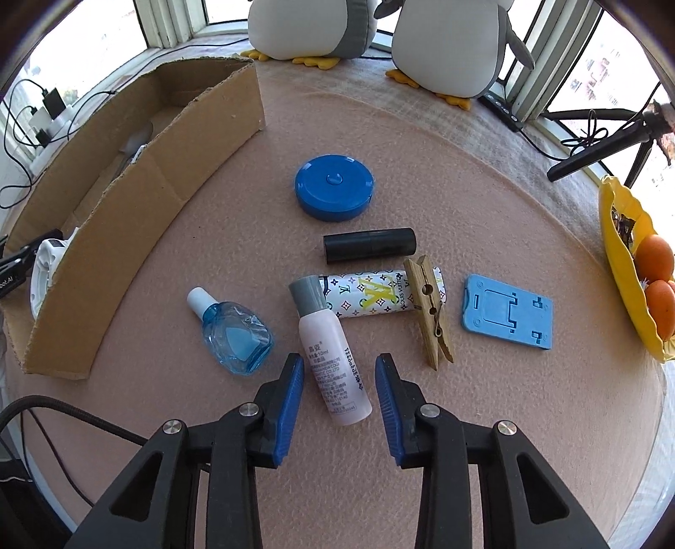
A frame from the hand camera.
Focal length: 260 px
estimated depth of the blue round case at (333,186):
15.0 cm
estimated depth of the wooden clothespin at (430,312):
12.9 cm
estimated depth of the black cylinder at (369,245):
13.9 cm
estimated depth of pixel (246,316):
12.5 cm
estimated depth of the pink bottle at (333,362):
11.2 cm
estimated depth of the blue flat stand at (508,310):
14.1 cm
